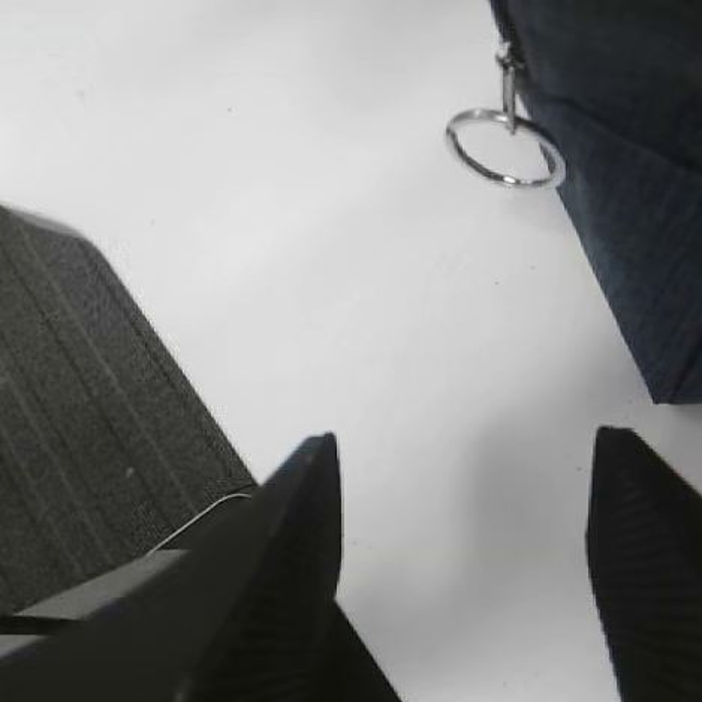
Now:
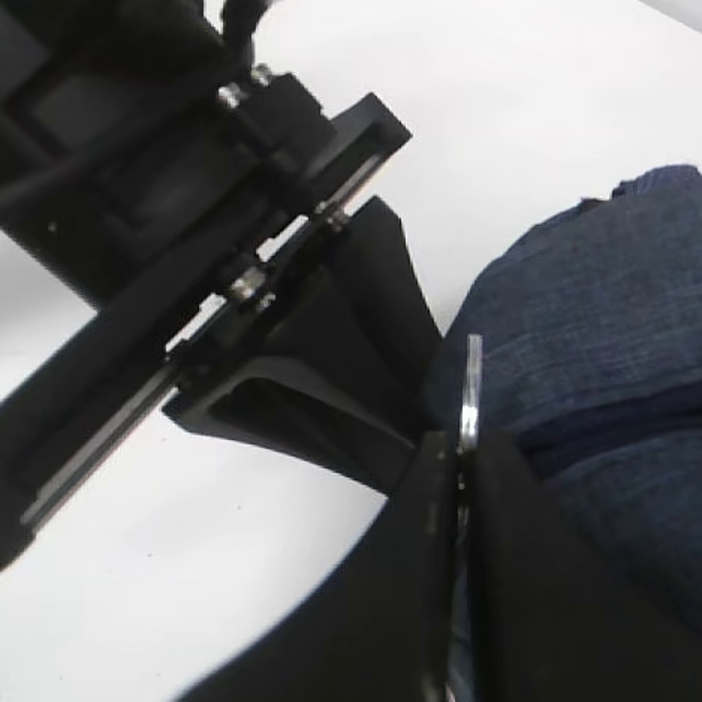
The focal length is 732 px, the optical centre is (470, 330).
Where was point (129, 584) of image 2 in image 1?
[205, 140]
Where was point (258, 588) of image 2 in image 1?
[344, 143]
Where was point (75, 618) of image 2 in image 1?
[154, 174]
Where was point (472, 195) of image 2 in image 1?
out of view
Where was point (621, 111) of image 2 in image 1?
out of view
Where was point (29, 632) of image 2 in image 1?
[109, 188]
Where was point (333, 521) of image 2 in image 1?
[426, 70]
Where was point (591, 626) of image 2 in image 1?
on the gripper
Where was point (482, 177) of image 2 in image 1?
out of view
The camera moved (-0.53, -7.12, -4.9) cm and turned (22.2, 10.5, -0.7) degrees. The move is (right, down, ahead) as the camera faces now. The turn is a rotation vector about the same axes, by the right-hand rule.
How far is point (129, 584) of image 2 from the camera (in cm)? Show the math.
Match in image 1: (205, 140)
Lens distortion: small
With the camera's turn undone = (205, 140) rotated by (-22.2, -10.5, 0.7) degrees = (50, 421)
Shift in y = 421 - 584 = -163 px
Pixels from centre = 421 - 330 = 91 px
Depth = (focal length * move down - pixels from centre * move ahead) / shift = (732 * (-7.12) - 91 * (-4.9)) / (-163) = (-5211.84 - (-445.9)) / (-163) = -4765.94 / (-163) = 29.2 cm
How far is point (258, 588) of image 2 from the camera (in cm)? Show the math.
Match in image 1: (344, 143)
Lens distortion: small
With the camera's turn undone = (344, 143) rotated by (-22.2, -10.5, 0.7) degrees = (203, 428)
Shift in y = 428 - 588 = -160 px
Pixels from centre = 428 - 330 = 98 px
Depth = (focal length * move down - pixels from centre * move ahead) / shift = (732 * (-7.12) - 98 * (-4.9)) / (-160) = (-5211.84 - (-480.2)) / (-160) = -4731.64 / (-160) = 29.6 cm
